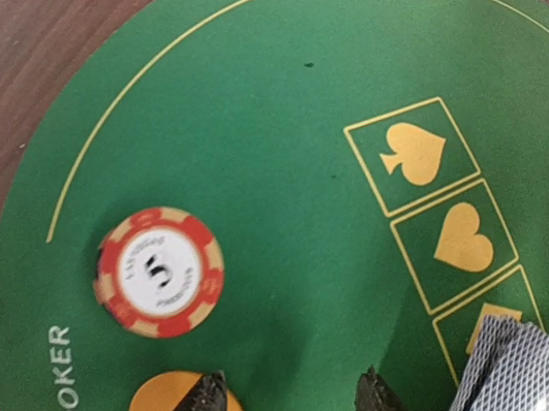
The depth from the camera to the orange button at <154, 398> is 12 centimetres.
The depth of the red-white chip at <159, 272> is 10 centimetres.
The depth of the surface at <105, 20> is 17 centimetres.
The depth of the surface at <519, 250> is 14 centimetres.
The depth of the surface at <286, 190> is 14 centimetres.
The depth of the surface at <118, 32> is 16 centimetres.
